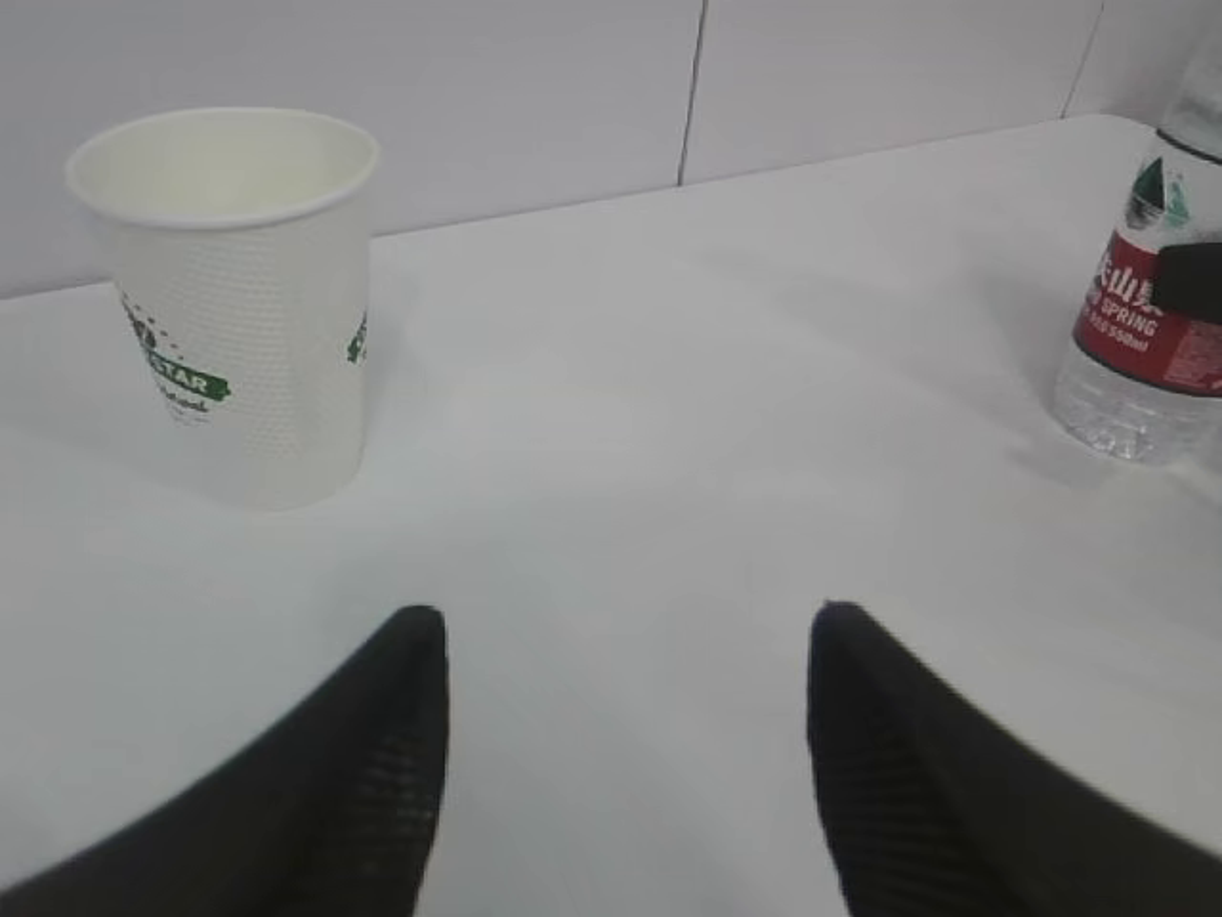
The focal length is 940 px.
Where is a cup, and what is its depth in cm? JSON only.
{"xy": [237, 318], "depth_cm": 27.3}
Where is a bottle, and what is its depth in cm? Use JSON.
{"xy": [1150, 289], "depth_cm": 35.0}
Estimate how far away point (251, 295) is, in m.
0.27
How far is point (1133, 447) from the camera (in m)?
0.40
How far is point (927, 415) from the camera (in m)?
0.41
